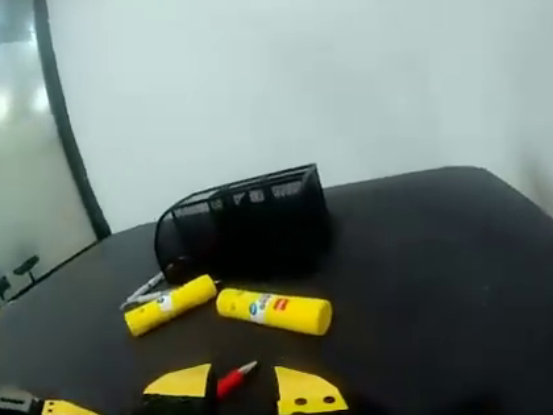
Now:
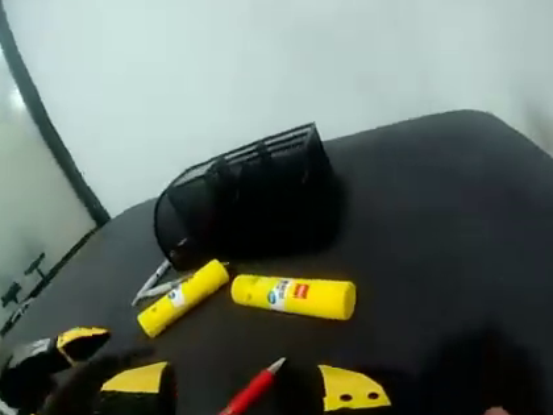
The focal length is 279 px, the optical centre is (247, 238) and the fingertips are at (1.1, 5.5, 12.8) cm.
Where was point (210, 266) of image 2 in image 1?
[200, 279]
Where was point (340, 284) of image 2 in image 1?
[317, 302]
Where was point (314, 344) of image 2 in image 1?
[287, 354]
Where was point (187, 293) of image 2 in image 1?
[176, 299]
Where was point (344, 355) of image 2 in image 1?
[315, 366]
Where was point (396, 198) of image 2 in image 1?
[384, 237]
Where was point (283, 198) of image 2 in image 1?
[278, 228]
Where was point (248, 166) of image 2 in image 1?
[249, 196]
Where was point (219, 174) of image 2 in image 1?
[222, 201]
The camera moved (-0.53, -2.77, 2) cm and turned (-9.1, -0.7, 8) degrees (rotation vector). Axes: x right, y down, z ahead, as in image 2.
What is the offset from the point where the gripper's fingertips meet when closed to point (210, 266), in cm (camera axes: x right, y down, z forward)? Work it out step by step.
Match in image 1: (200, 279)
Lens distortion: small
Corrected for the turn = (200, 279) rotated by (9.1, 0.7, -8) degrees = (207, 240)
Parallax in y = 240 - 266 = -26 px
Pixels from centre = 240 - 238 = 2 px
Depth = (focal length · move down - pixels from centre · move ahead) / parallax = (279 · (-2.77) - 2 · 2) / (-26) = (-772.83 - 4) / (-26) = -776.83 / (-26) = 29.9 cm
Right of the camera = (x - centre x) · depth / focal length = (210 - 247) · 29.9 / 279 = -4.0 cm
Down from the camera = (y - centre y) · depth / focal length = (266 - 238) · 29.9 / 279 = 3.0 cm
From the fingertips = (right, down, depth) - fingertips = (-4.0, 3.0, 29.9) - (1.1, 5.5, 12.8) = (-5.1, -2.5, 17.1) cm
Between the fingers? no
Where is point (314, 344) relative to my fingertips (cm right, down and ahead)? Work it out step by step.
Match in image 1: (287, 354)
Lens distortion: small
Corrected for the turn = (287, 354) rotated by (9.1, 0.7, -8) degrees = (300, 299)
Parallax in y = 299 - 344 = -45 px
Pixels from centre = 299 - 238 = 61 px
Depth = (focal length · move down - pixels from centre · move ahead) / parallax = (279 · (-2.77) - 61 · 2) / (-45) = (-772.83 - 122) / (-45) = -894.83 / (-45) = 19.9 cm
Right of the camera ≈ 5.1 cm
Down from the camera ≈ 8.1 cm
From the fingertips = (right, down, depth) - fingertips = (5.1, 8.1, 19.9) - (1.1, 5.5, 12.8) = (4.0, 2.6, 7.1) cm
Between the fingers? no
